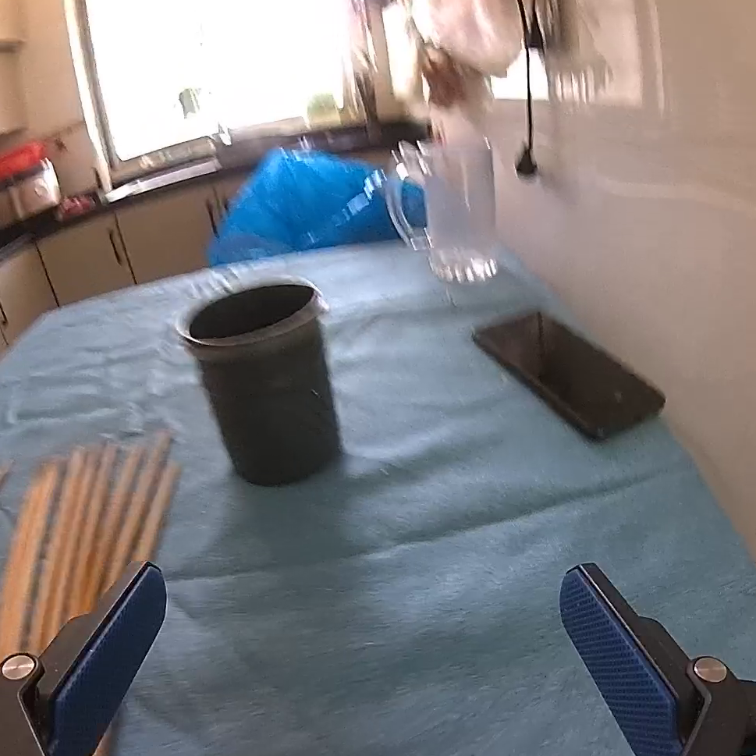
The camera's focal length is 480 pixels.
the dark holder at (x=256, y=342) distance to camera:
225 millimetres.
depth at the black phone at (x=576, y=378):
323 millimetres.
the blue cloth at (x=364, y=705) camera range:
174 millimetres.
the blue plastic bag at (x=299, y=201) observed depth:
821 millimetres.
